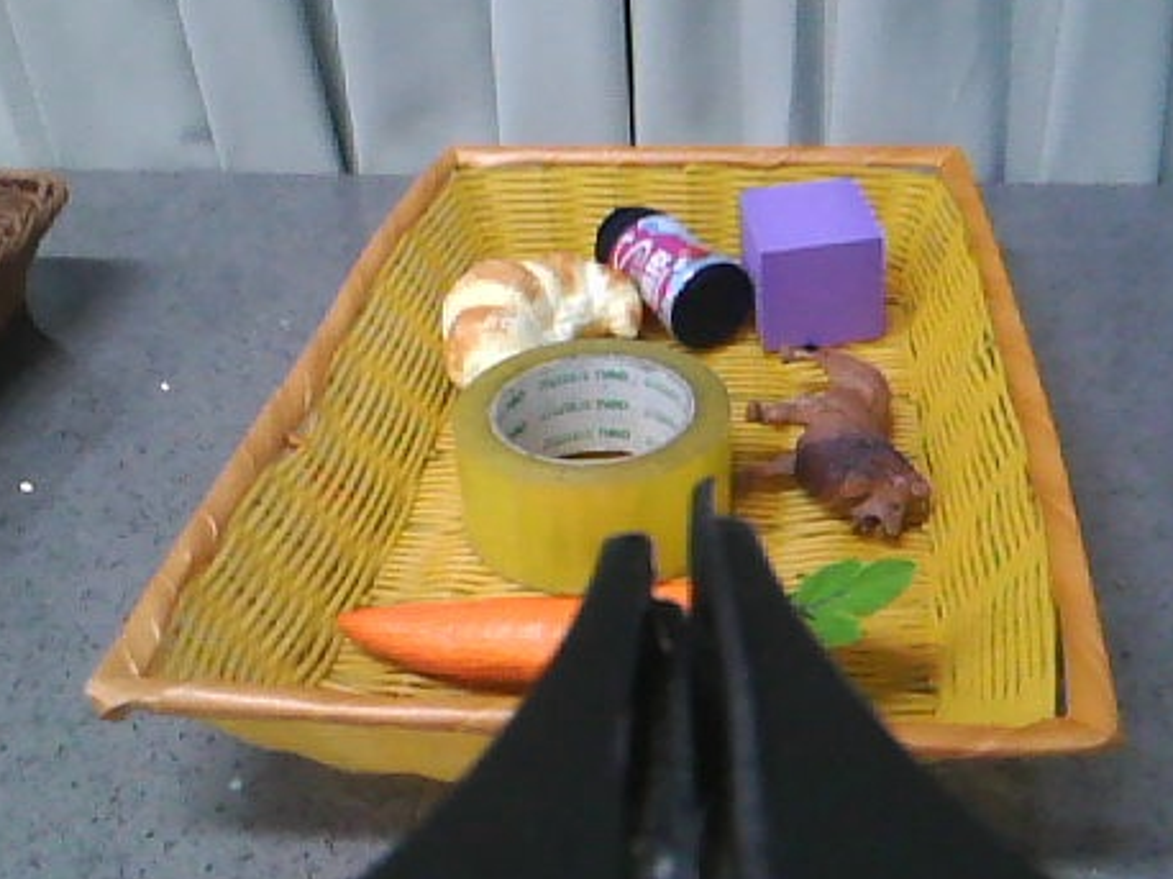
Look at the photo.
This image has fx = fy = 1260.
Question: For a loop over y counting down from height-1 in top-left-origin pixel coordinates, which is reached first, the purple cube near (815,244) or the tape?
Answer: The tape.

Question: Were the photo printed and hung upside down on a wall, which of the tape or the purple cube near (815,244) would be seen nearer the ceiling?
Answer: The tape.

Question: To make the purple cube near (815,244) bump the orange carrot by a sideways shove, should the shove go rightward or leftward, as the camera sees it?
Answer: Leftward.

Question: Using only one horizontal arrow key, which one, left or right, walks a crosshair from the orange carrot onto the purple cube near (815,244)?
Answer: Right.

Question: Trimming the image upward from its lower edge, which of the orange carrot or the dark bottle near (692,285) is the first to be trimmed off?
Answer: The orange carrot.

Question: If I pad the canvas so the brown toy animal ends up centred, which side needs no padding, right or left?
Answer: Left.

